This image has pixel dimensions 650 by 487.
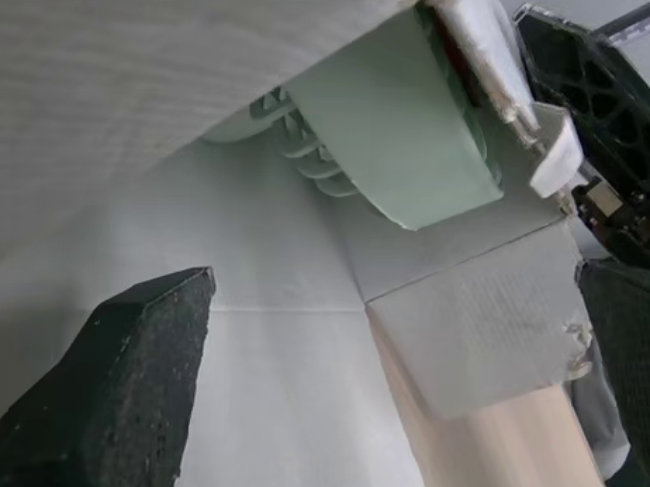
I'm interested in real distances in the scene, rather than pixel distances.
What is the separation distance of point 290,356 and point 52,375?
0.292ft

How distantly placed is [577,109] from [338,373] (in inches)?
4.36

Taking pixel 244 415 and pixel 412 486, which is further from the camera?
pixel 412 486

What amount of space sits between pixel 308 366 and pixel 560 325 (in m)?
0.089

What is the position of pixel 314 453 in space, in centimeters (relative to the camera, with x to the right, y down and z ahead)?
(-0.3, 5.4, 14.1)

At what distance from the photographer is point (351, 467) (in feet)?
0.508

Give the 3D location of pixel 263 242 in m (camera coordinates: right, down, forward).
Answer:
(-0.018, 0.000, 0.164)

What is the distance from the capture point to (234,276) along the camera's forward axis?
0.143 meters

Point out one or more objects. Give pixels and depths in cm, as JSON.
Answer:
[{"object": "pale green fan", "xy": [383, 123], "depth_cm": 10.4}]

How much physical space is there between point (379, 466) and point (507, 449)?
0.165m

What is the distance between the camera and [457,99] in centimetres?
10.0

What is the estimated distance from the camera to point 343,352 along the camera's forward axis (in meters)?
0.182

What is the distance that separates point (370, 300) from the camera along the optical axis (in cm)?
21.1

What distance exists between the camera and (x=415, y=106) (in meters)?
0.100

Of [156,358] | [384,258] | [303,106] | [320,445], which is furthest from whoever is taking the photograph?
[384,258]

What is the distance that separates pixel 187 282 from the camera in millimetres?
92

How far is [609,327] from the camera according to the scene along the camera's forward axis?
88 mm

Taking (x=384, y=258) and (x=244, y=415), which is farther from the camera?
(x=384, y=258)
